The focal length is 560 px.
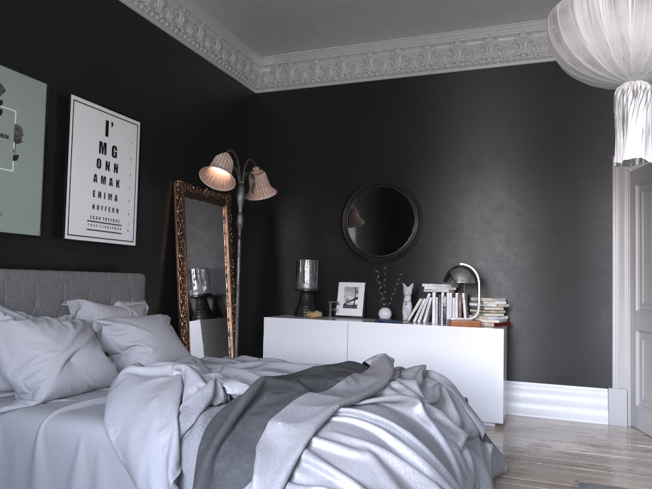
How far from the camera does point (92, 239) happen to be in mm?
4286

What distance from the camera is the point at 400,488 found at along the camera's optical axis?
2.13 metres

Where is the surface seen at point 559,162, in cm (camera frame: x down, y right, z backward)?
(-92, 230, -557)

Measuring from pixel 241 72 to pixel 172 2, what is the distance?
51.9 inches

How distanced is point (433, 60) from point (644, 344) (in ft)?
11.4

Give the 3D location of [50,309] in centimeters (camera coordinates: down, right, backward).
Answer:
(36, -184, -377)

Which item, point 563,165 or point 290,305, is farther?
point 290,305

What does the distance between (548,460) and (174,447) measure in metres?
2.96

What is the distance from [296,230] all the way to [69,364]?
3663mm

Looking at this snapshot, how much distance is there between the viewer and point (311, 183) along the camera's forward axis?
6.51 m

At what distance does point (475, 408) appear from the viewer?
5.10 meters

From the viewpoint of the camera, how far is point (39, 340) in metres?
3.13

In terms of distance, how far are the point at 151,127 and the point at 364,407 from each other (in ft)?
11.2

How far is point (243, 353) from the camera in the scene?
658cm

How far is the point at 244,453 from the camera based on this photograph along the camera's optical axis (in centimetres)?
227

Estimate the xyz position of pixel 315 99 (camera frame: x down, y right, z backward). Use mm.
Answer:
(-1810, -122, -6542)

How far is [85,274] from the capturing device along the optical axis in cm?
410

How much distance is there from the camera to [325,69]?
21.2 ft

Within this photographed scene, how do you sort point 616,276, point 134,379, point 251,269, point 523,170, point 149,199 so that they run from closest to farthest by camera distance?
point 134,379, point 149,199, point 616,276, point 523,170, point 251,269

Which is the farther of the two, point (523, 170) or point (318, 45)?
point (318, 45)

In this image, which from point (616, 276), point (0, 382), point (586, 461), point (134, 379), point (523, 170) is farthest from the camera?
point (523, 170)

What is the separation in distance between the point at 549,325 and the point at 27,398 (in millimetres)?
4541

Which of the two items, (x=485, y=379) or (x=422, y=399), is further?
(x=485, y=379)
